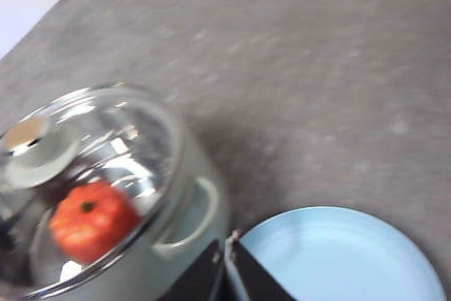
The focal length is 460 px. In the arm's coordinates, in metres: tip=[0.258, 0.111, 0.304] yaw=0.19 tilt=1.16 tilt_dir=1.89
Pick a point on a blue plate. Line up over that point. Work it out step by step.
Blue plate: pixel (346, 265)
Spot straight below the gripper: below the image
Offset right in the image ≈ 0.038 m
Offset up in the image ≈ 0.156 m
Image right, in the arm's axes = (cos(yaw), sin(yaw)) = (cos(0.19), sin(0.19)) = (0.982, 0.189)
Image up, in the arm's axes = (-sin(yaw), cos(yaw)) = (-0.189, 0.982)
Move = offset right × image right + offset up × image up = 0.038 × (0.982, 0.189) + 0.156 × (-0.189, 0.982) = (0.008, 0.160) m
New position = tip + move = (0.258, 0.111) + (0.008, 0.160) = (0.266, 0.271) m
Length of the move = √(0.008² + 0.160²) = 0.160 m
Lined up already (within 0.02 m)? 0.160 ≥ 0.02, so no
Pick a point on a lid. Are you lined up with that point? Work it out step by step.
Lid: pixel (85, 170)
Spot straight below the gripper: below the image
Offset right in the image ≈ -0.225 m
Offset up in the image ≈ 0.284 m
Image right, in the arm's axes = (cos(yaw), sin(yaw)) = (cos(0.19), sin(0.19)) = (0.982, 0.189)
Image up, in the arm's axes = (-sin(yaw), cos(yaw)) = (-0.189, 0.982)
Move = offset right × image right + offset up × image up = -0.225 × (0.982, 0.189) + 0.284 × (-0.189, 0.982) = (-0.275, 0.236) m
New position = tip + move = (0.258, 0.111) + (-0.275, 0.236) = (-0.017, 0.347) m
Length of the move = √((-0.275)² + 0.236²) = 0.362 m
Lined up (within 0.02 m)? 0.362 ≥ 0.02, so no
